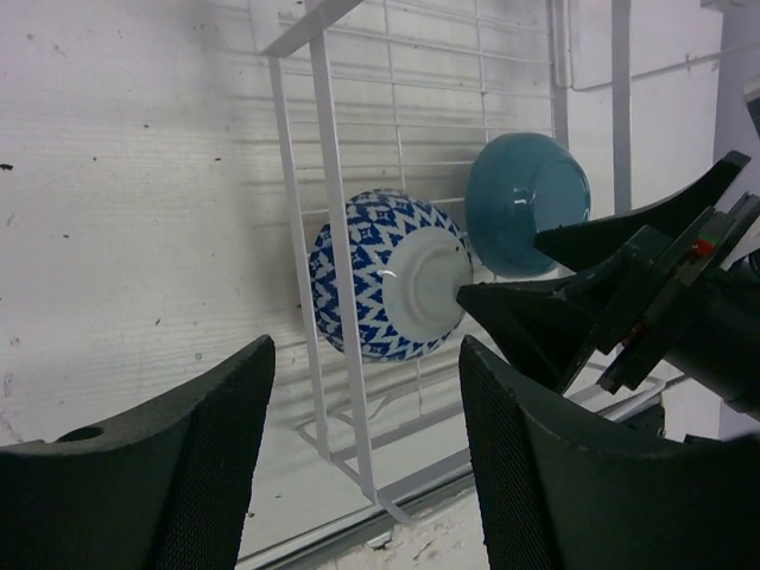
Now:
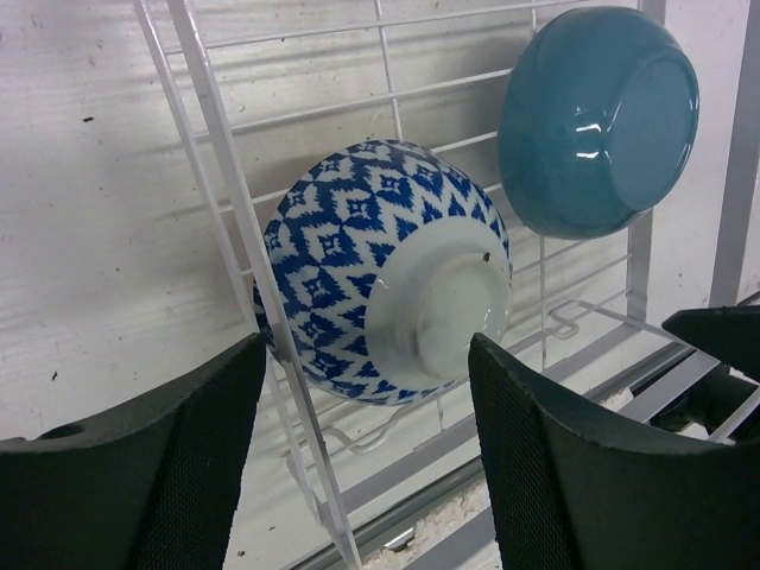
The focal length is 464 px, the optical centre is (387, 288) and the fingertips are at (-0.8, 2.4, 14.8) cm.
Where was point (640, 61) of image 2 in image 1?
[547, 161]
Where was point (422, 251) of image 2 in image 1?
[419, 242]
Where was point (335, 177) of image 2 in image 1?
[367, 201]
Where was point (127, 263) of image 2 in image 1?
[220, 252]
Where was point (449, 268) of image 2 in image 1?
[434, 252]
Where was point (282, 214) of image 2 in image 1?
[333, 220]
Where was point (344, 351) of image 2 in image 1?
[368, 299]
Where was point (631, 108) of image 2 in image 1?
[544, 189]
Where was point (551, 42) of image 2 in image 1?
[497, 147]
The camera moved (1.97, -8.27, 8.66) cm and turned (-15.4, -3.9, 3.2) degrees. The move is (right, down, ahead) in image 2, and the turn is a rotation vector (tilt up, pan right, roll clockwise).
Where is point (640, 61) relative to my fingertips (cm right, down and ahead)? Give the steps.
In image 1: (547, 161)
Lens distortion: small
Without the rotation = (547, 161) rotated by (15.4, 3.9, -3.2) degrees = (594, -5)
Shift in y = -5 − 61 = -66 px
Pixels from centre = -5 − 288 = -293 px
Depth = (focal length × move down − pixels from centre × move ahead) / shift = (464 × (-8.27) − (-293) × 8.66) / (-66) = (-3837.28 − (-2537.38)) / (-66) = -1299.9 / (-66) = 19.7 cm
Right of the camera ≈ 10.9 cm
Down from the camera ≈ -9.8 cm
From the fingertips = (right, down, depth) − fingertips = (10.9, -9.8, 19.7) − (-0.8, 2.4, 14.8) = (11.7, -12.2, 4.9) cm
Is that point where the fingertips would close? no
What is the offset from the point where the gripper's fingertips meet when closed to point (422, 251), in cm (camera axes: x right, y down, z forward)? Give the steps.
In image 1: (419, 242)
Lens distortion: small
Without the rotation = (419, 242) rotated by (15.4, 3.9, -3.2) degrees = (448, 106)
Shift in y = 106 − 251 = -145 px
Pixels from centre = 106 − 288 = -182 px
Depth = (focal length × move down − pixels from centre × move ahead) / shift = (464 × (-8.27) − (-182) × 8.66) / (-145) = (-3837.28 − (-1576.12)) / (-145) = -2261.16 / (-145) = 15.6 cm
Right of the camera = (x − centre x) × depth / focal length = (422 − 387) × 15.6 / 464 = 1.2 cm
Down from the camera = (y − centre y) × depth / focal length = (251 − 288) × 15.6 / 464 = -1.2 cm
From the fingertips = (right, down, depth) − fingertips = (1.2, -1.2, 15.6) − (-0.8, 2.4, 14.8) = (2.0, -3.6, 0.8) cm
Is that point where the fingertips would close? no
